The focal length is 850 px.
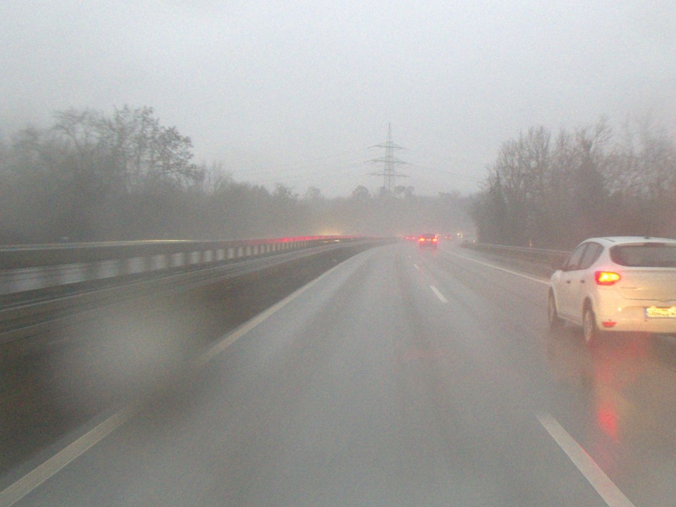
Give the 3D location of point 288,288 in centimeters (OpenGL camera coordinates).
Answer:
(-129, -87, -2261)

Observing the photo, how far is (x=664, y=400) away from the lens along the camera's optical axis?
977 cm

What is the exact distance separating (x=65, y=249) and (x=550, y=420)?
596cm

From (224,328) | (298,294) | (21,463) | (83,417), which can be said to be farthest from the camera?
(298,294)

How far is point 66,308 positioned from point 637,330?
21.3 feet

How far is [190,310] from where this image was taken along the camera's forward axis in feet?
50.7

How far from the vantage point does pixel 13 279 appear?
899 centimetres

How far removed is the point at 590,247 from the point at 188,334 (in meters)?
5.73

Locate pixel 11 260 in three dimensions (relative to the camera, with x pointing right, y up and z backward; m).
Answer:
(-3.20, -0.06, -8.70)

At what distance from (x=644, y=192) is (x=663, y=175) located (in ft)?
1.02

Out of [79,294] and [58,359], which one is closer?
[58,359]

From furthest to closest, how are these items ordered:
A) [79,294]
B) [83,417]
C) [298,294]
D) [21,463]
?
[298,294] → [79,294] → [83,417] → [21,463]

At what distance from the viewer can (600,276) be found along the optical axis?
1127 centimetres

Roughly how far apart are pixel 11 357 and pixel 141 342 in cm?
268

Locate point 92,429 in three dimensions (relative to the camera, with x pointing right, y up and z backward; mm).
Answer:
(-1844, -1266, -6653)

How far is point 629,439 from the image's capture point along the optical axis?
32.4ft

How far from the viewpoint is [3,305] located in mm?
8820

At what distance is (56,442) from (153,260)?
781 centimetres

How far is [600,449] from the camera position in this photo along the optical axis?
5993mm

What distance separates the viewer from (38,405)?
747cm

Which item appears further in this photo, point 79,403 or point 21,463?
point 79,403

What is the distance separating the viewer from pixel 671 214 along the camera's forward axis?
32.4 feet

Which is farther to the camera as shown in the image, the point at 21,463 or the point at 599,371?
the point at 599,371
